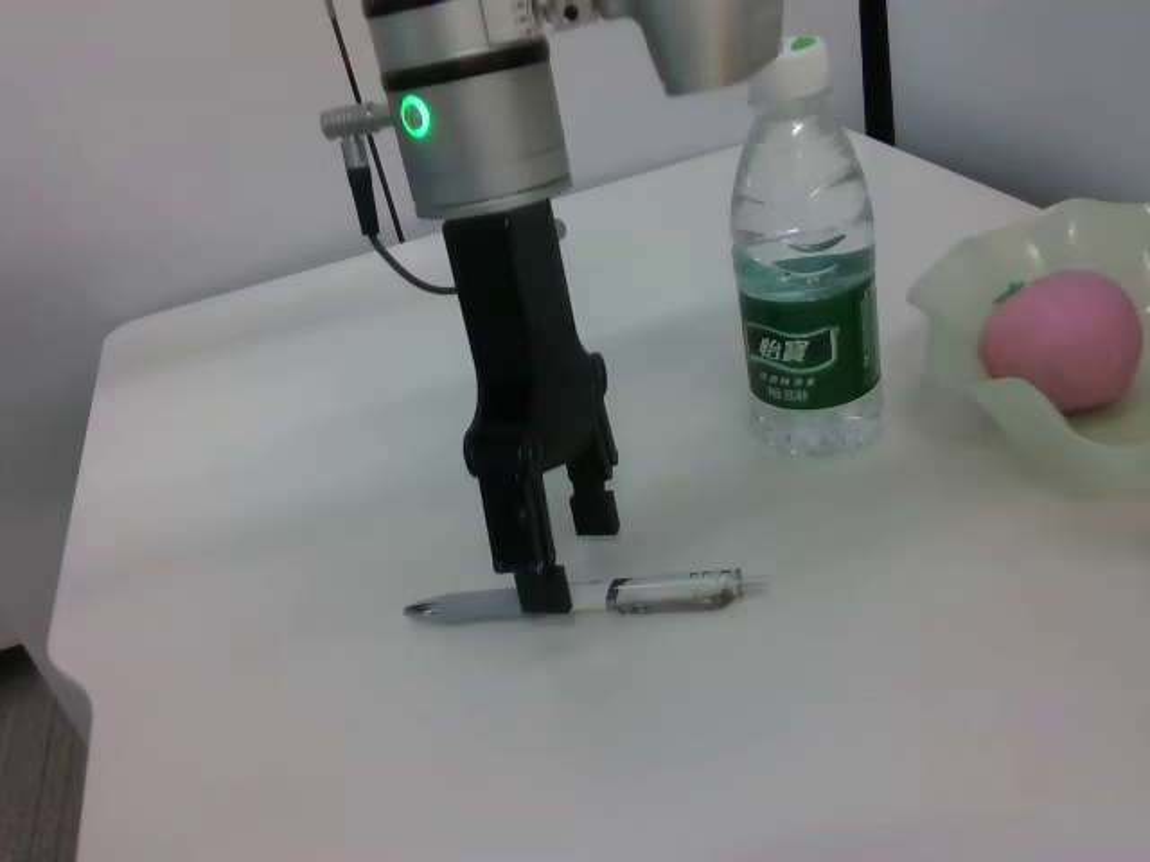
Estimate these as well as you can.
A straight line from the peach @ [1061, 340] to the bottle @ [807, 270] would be 112 mm long.
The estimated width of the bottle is 58 mm.
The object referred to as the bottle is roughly 178 mm long.
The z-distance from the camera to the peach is 456 mm.
